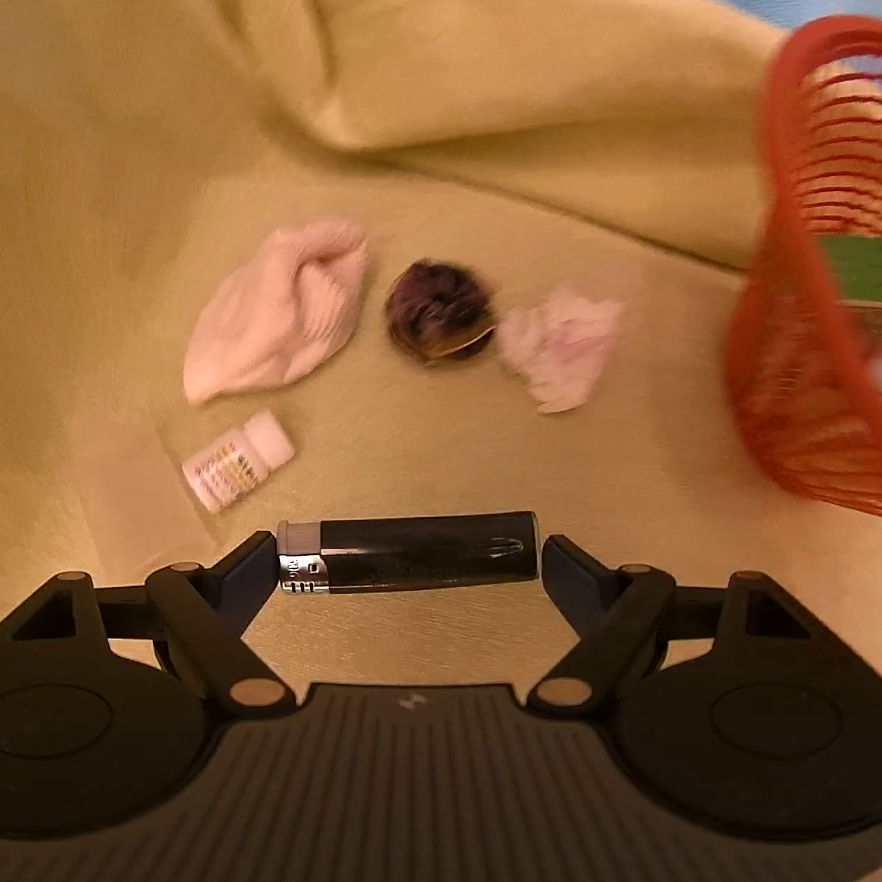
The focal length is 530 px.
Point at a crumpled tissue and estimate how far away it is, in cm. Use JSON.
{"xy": [563, 346], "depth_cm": 23.7}
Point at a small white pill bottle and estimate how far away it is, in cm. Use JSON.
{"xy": [236, 462], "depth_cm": 21.2}
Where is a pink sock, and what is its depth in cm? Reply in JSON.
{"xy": [278, 321], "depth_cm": 21.6}
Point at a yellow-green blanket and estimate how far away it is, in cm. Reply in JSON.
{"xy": [75, 181], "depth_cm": 18.4}
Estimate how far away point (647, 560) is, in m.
0.223
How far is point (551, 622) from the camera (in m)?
0.211
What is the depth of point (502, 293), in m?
0.289
